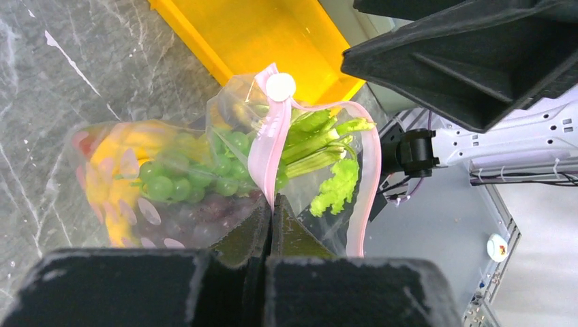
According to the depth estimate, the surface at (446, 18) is 0.123 m from the camera.
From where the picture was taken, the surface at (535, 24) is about 0.116 m away.
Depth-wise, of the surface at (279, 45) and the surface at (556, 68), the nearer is the surface at (556, 68).
